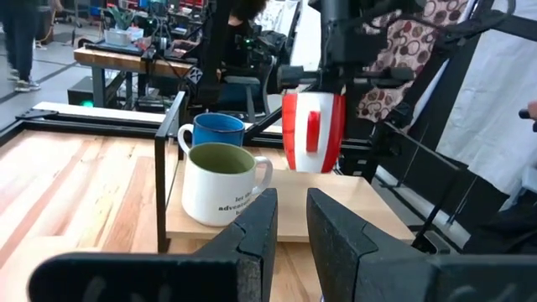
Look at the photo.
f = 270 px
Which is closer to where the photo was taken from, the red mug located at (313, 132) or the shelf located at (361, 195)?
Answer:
When the red mug located at (313, 132) and the shelf located at (361, 195) are compared by distance to the camera, the closer is the red mug.
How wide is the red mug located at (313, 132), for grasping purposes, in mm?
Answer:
The real width of the red mug located at (313, 132) is roughly 81 millimeters.
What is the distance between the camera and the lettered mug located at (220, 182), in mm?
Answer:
From the lens, the lettered mug located at (220, 182) is about 345 millimeters away.
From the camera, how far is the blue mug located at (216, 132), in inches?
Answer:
From the viewpoint of this photo, the blue mug located at (216, 132) is 16.7 inches away.
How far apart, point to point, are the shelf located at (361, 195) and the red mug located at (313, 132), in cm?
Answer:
From the shelf located at (361, 195) to the red mug located at (313, 132) it is 26.2 centimeters.
